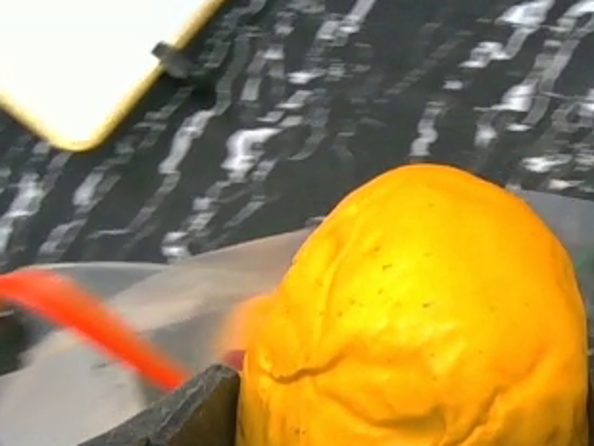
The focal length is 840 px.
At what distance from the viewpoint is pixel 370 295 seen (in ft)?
0.40

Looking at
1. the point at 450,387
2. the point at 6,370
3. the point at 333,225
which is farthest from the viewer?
the point at 6,370

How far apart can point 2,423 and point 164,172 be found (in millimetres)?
358

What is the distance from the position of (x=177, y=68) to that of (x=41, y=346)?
0.39 meters

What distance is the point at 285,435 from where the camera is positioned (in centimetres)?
12.3

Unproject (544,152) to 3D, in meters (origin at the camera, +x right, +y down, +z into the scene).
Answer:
(0.140, -0.040, 0.459)

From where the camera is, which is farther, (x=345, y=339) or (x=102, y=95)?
(x=102, y=95)

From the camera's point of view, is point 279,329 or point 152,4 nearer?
point 279,329

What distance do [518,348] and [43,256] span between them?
54.9 centimetres

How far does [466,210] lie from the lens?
0.425 feet

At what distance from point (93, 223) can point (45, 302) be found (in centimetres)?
40.7

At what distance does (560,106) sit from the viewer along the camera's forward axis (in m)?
0.47

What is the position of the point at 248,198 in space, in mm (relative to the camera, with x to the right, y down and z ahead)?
(-28, -15, 555)

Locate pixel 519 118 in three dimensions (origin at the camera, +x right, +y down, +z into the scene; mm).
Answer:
(130, -61, 477)

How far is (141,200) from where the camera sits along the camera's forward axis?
1.976 feet

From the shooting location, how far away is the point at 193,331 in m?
0.22

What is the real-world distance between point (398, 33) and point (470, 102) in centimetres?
8.2

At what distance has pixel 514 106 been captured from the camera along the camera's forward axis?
48.3 centimetres

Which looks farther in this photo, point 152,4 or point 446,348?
point 152,4

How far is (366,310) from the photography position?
0.12m

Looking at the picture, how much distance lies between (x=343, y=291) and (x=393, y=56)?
1.447 feet

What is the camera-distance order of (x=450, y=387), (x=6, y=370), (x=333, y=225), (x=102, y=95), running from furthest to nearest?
(x=102, y=95)
(x=6, y=370)
(x=333, y=225)
(x=450, y=387)

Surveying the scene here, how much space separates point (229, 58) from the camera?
620 mm
